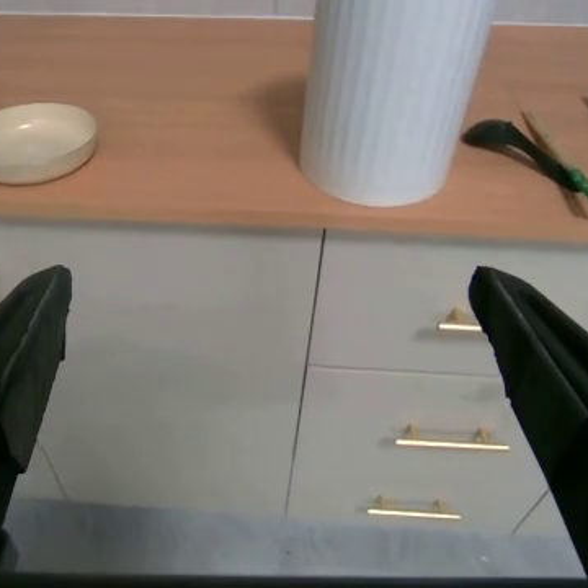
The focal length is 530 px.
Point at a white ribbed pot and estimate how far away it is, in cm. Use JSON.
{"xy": [397, 48], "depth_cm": 36.4}
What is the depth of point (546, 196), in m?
0.468
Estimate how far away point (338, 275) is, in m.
0.502
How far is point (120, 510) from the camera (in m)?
0.973
